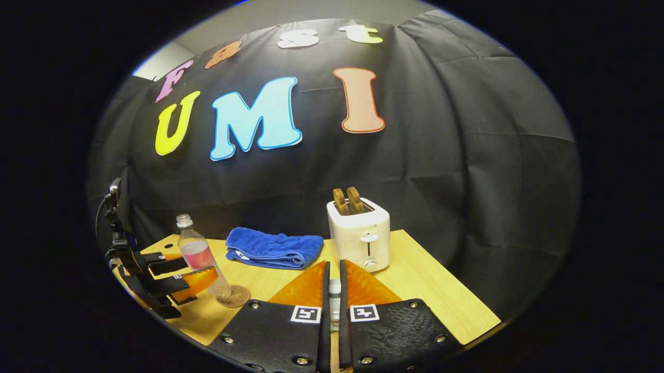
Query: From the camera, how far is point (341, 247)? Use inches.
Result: I'd estimate 13.7 inches.
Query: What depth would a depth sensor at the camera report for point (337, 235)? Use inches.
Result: About 13.8 inches.
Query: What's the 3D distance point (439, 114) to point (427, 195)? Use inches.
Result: Close to 13.9 inches.
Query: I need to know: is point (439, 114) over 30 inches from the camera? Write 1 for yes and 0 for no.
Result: 0
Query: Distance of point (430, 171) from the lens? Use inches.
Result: Approximately 20.4 inches.
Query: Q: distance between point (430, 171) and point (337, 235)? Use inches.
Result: Just about 16.8 inches.
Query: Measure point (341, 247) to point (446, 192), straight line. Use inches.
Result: Best guess: 17.1 inches.
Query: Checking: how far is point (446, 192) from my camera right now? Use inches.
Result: Around 19.3 inches.
